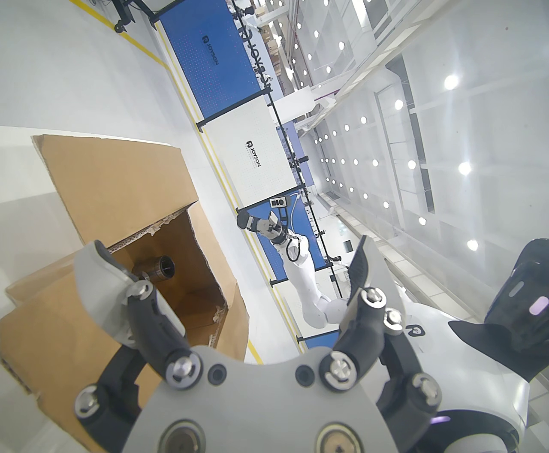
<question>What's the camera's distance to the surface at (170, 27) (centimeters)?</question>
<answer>262.7 centimeters</answer>
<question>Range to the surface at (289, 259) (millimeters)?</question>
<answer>693 millimeters</answer>
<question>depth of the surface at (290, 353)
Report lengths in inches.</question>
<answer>133.0 inches</answer>
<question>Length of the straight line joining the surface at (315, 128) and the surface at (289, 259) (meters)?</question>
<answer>8.060 meters</answer>
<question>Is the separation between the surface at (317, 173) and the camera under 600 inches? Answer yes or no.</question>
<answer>yes</answer>
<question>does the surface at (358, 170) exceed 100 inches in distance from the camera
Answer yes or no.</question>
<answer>yes</answer>
